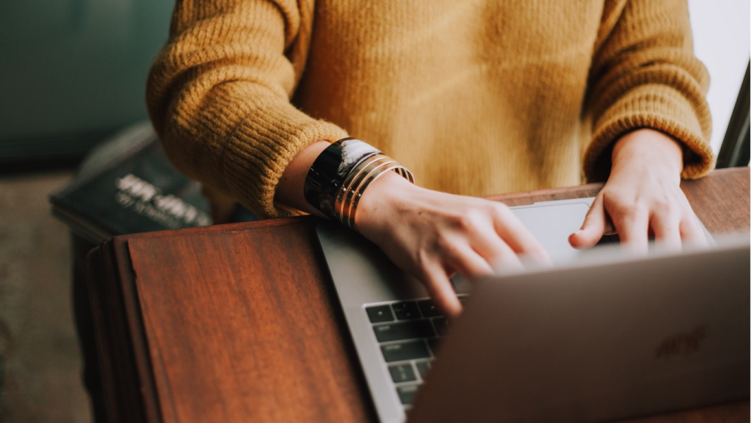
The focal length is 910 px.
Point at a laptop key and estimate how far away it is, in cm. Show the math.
Location: (404, 330)
Edges: (373, 330), (434, 330)
Size in the image = 434 - 373 = 61 px
Actual size ≈ 4.4 cm
Depth = focal length * actual size / size in the image = 910 * 4.4 / 61 = 65.6 cm
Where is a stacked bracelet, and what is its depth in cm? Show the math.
Location: (346, 177)
Edges: (309, 202), (383, 154)
Size in the image = sqrt((383 - 309)^2 + (202 - 154)^2) = 88 px
Actual size ≈ 7.4 cm
Depth = focal length * actual size / size in the image = 910 * 7.4 / 88 = 76.5 cm
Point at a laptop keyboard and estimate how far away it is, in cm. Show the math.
Location: (408, 340)
Edges: (407, 408), (408, 301)
Size in the image = sqrt((408 - 407)^2 + (408 - 301)^2) = 107 px
Actual size ≈ 7.7 cm
Depth = focal length * actual size / size in the image = 910 * 7.7 / 107 = 65.5 cm
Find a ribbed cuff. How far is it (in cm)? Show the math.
Location: (270, 154)
Edges: (238, 196), (301, 112)
Size in the image = sqrt((301 - 238)^2 + (196 - 112)^2) = 105 px
Actual size ≈ 9.0 cm
Depth = focal length * actual size / size in the image = 910 * 9.0 / 105 = 78.0 cm
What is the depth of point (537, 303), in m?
0.542
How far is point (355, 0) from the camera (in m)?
0.895
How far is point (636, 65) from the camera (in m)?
0.960
